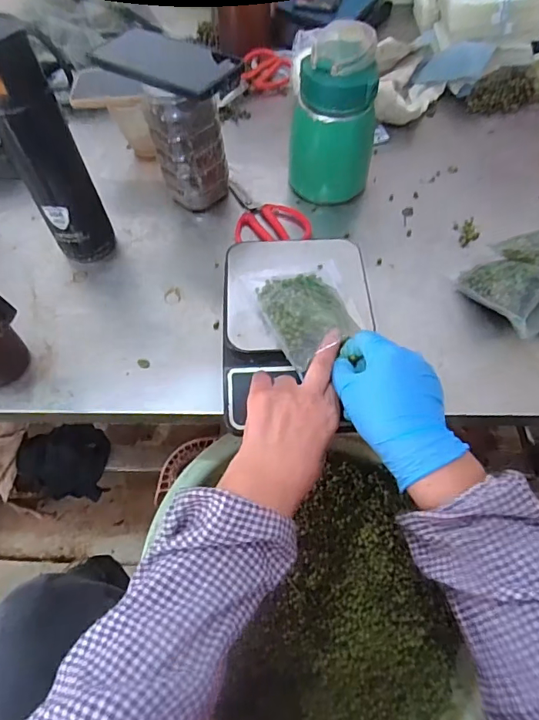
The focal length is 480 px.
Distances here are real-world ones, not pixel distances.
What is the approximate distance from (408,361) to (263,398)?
0.117 m

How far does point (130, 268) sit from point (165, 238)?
0.063m

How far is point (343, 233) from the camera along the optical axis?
1.998 ft

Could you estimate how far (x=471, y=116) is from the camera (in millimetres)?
725

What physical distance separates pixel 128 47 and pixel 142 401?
420mm

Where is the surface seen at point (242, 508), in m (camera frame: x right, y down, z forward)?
(-0.017, 0.093, 0.300)

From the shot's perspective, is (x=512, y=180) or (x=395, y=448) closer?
(x=395, y=448)

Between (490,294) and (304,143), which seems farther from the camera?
(304,143)

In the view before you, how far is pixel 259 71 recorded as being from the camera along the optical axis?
782 millimetres

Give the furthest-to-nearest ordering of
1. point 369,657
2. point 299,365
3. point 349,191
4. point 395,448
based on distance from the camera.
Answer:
1. point 349,191
2. point 369,657
3. point 299,365
4. point 395,448

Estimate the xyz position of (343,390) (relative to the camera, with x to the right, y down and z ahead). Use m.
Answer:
(0.059, 0.024, 0.381)

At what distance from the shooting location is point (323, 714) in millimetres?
472

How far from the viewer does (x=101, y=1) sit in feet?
2.770

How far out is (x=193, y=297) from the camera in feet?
1.834

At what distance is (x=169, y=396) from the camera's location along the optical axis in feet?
1.629

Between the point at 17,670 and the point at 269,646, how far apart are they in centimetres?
24.5

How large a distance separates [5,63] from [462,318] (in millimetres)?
507

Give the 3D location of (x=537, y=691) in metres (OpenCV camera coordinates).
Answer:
(0.152, 0.188, 0.270)

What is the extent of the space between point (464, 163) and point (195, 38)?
54.0 cm

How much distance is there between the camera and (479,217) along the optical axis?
2.006 feet

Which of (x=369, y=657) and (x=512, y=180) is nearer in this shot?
(x=369, y=657)

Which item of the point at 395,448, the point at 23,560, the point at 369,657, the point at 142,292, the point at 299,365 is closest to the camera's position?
the point at 395,448

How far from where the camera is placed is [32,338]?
0.529 meters
